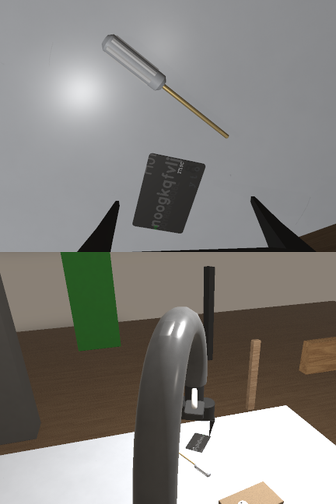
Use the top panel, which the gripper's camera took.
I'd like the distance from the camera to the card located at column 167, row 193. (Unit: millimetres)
about 232 mm
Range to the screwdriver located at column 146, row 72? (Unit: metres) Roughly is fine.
about 0.18 m
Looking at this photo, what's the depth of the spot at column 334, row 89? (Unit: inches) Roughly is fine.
about 8 in
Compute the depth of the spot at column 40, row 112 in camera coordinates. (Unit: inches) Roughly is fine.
about 8 in
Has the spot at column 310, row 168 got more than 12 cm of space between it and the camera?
yes
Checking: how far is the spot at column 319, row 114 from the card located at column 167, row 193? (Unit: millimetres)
about 155 mm
